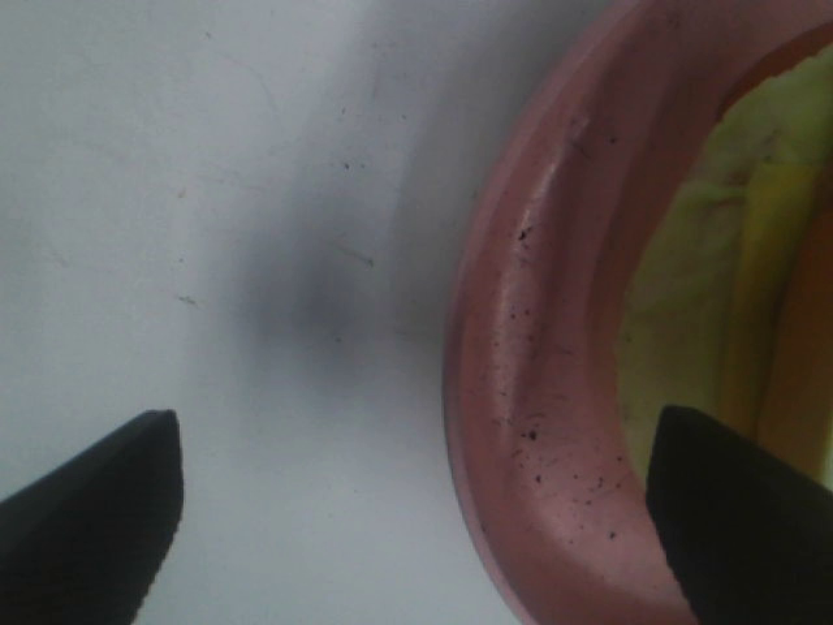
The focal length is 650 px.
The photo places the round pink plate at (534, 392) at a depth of 16.8 cm.
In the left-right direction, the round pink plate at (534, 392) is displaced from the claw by 3.1 cm right.
